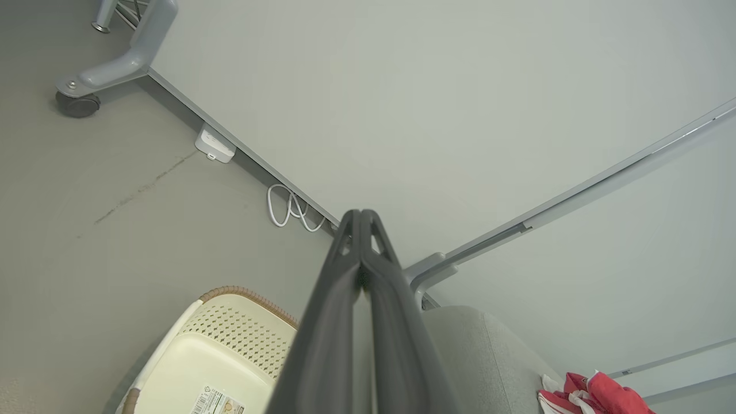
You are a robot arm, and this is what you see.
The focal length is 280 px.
Input: i need the depth for the surface at (122, 390)
Reply in plain English.
Output: About 37.5 cm from the camera.
Input: Is the gap between the camera and the surface at (195, 192) smaller than 150 cm?
Output: yes
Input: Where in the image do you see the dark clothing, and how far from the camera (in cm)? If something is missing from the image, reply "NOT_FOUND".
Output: NOT_FOUND
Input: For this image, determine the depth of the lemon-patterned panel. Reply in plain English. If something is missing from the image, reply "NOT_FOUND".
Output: NOT_FOUND
Input: Do you have the clothing in sight?
Output: yes
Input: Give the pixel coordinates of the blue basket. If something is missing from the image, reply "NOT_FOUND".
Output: NOT_FOUND
Input: For this image, determine the depth of the basket. Reply in plain English. If something is missing from the image, reply "NOT_FOUND".
Output: Close to 49.0 cm.
